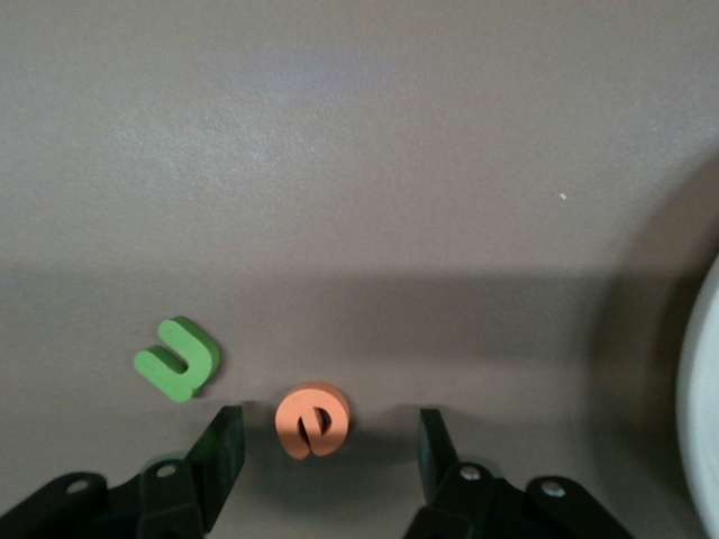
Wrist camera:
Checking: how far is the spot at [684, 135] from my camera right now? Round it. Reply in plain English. Close to 0.15 m.
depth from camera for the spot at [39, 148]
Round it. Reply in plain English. Depth: 0.16 m.
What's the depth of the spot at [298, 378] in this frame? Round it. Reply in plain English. It's 0.16 m away.
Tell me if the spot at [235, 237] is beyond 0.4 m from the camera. No.
